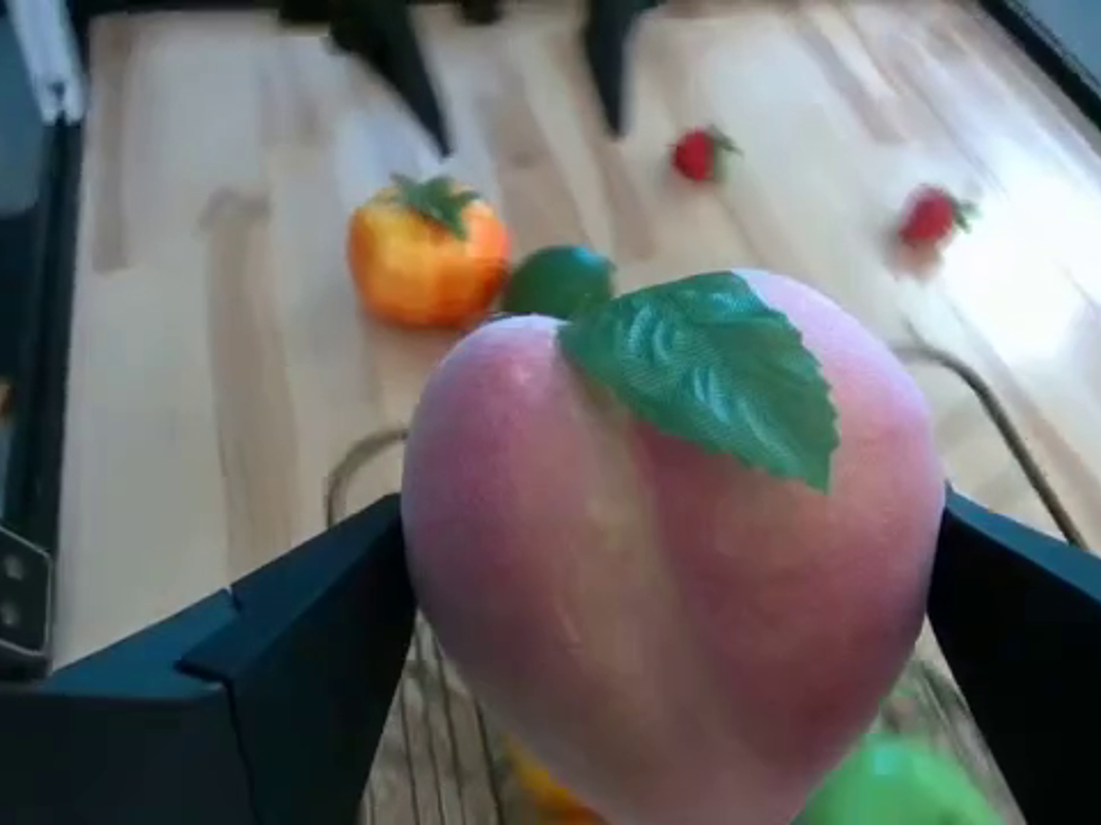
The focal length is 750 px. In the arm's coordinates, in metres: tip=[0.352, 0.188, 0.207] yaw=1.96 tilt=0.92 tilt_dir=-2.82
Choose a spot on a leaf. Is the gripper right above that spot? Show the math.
Leaf: at (716, 365)
Spot straight below the gripper: (689, 534)
Offset right in the picture: about -0.003 m
Offset up in the picture: about 0.006 m
Picture right, in the arm's axes = (cos(yaw), sin(yaw)) = (cos(1.96), sin(1.96)) = (-0.379, 0.925)
Picture up, in the arm's axes = (-sin(yaw), cos(yaw)) = (-0.925, -0.379)
Move = offset right * picture right + offset up * picture up = -0.003 * (-0.379, 0.925) + 0.006 * (-0.925, -0.379) = (-0.004, -0.005) m
New position = tip + move = (0.352, 0.188) + (-0.004, -0.005) = (0.348, 0.183) m
Distance to move = sqrt((-0.004)^2 + (-0.005)^2) = 0.006 m
Lined up (within 0.02 m)? 0.006 < 0.02, so yes
